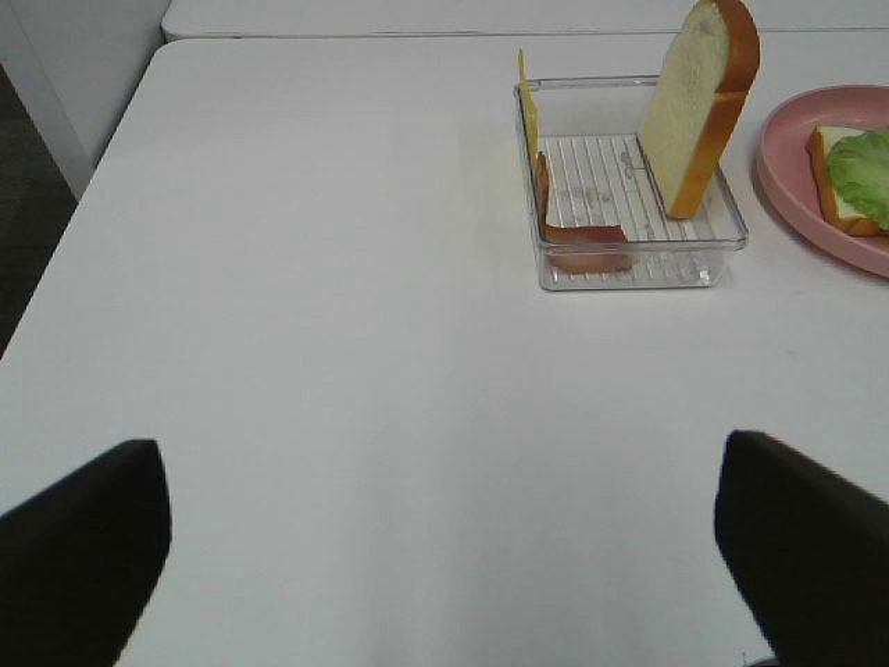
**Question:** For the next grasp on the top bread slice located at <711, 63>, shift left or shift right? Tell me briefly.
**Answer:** It's right for the top bread slice located at <711, 63>.

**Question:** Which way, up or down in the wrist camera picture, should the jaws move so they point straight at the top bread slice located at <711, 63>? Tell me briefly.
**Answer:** Head up to aim at the top bread slice located at <711, 63>.

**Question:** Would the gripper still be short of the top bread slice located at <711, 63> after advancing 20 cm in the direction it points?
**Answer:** yes

